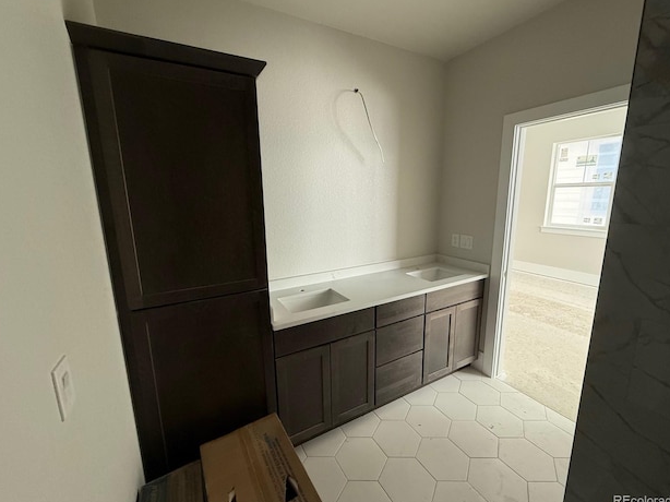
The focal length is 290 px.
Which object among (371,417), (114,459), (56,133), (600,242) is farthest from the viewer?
(600,242)

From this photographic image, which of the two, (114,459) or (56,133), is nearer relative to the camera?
(56,133)

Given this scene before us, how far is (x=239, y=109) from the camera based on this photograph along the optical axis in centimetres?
122

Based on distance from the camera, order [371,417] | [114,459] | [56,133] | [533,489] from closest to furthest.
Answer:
[56,133] < [114,459] < [533,489] < [371,417]

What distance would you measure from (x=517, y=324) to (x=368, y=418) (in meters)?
2.28

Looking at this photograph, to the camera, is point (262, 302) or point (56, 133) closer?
point (56, 133)

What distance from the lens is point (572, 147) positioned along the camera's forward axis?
4.54 metres

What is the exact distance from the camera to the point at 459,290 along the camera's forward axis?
7.19ft

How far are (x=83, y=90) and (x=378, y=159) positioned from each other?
70.2 inches

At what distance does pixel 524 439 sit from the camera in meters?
1.78

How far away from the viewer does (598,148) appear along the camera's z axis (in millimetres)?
4268

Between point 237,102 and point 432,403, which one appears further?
point 432,403

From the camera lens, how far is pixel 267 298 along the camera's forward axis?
1.43 metres

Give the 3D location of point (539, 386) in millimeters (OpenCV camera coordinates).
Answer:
(1609, 1067, 2275)

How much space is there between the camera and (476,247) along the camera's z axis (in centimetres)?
238

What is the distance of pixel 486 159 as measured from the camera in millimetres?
2240

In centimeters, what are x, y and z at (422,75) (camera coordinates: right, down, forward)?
(73, -145, 237)

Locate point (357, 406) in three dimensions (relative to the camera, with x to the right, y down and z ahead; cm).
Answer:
(14, 100, 187)

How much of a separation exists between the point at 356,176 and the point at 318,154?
1.17 ft

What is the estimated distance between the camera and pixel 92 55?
3.22ft

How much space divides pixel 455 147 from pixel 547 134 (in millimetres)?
3534

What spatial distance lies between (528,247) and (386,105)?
444 cm

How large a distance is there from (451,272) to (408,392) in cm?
102
